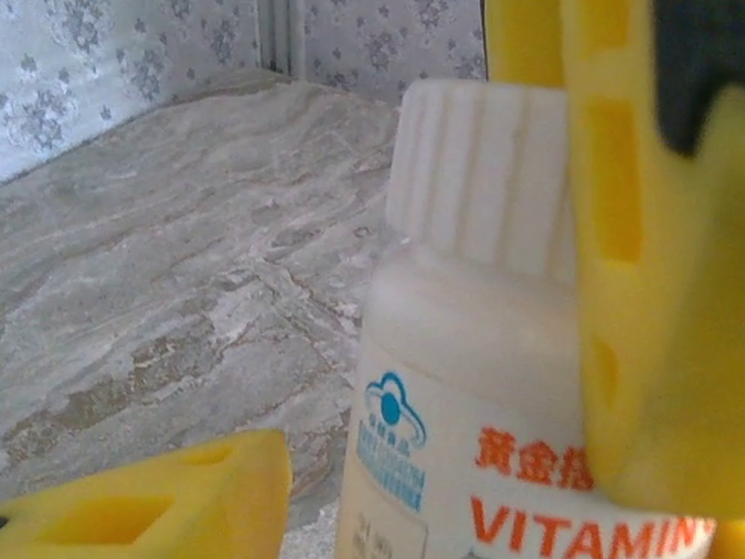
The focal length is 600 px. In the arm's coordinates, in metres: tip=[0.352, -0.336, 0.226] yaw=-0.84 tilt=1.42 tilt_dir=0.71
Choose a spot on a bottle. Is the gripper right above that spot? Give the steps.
Bottle: pixel (471, 451)
Where the gripper would land: below the picture
Gap right in the picture ~ -0.004 m
Gap up in the picture ~ -0.024 m (as if seen from straight overhead; perspective puts the point's pixel above the landing spot)
Picture right, in the arm's axes = (cos(yaw), sin(yaw)) = (cos(-0.84), sin(-0.84)) = (0.667, -0.745)
Picture up, in the arm's axes = (-sin(yaw), cos(yaw)) = (0.745, 0.667)
Move = gap right * picture right + gap up * picture up = -0.004 * (0.667, -0.745) + (-0.024) * (0.745, 0.667) = (-0.021, -0.013) m
New position = tip + move = (0.352, -0.336) + (-0.021, -0.013) = (0.331, -0.349) m
Distance to move = sqrt((-0.021)**2 + (-0.013)**2) = 0.025 m
Lined up (within 0.02 m)? 0.025 >= 0.02, so no
